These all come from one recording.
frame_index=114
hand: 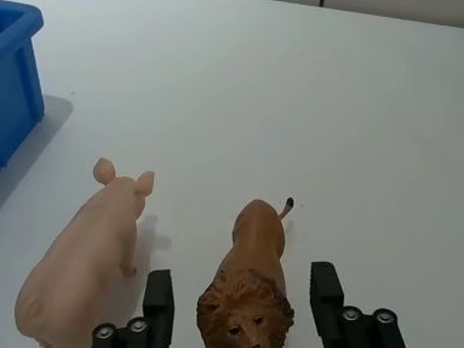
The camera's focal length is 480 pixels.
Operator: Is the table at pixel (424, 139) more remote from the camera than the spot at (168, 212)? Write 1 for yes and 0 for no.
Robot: 1
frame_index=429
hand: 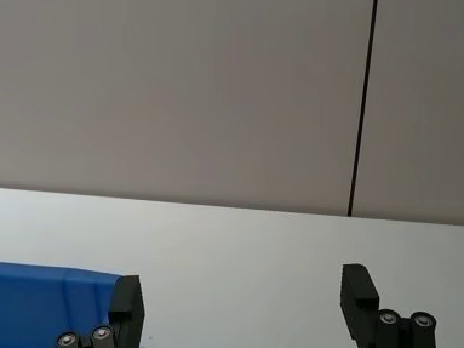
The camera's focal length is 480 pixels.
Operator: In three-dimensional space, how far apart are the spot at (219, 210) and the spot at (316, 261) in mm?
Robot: 134 mm.
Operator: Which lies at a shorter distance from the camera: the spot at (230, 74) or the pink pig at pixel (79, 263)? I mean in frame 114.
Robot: The pink pig at pixel (79, 263).
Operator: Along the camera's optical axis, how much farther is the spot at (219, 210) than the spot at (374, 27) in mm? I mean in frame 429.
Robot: 94 mm.
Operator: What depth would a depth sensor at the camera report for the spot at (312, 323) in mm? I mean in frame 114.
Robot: 223 mm.
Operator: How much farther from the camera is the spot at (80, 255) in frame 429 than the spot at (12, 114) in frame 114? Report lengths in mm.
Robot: 184 mm.
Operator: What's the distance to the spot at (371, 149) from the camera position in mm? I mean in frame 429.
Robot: 509 mm.
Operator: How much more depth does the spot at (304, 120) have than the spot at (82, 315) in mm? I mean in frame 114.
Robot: 160 mm.
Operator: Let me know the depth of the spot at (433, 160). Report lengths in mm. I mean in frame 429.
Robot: 505 mm.
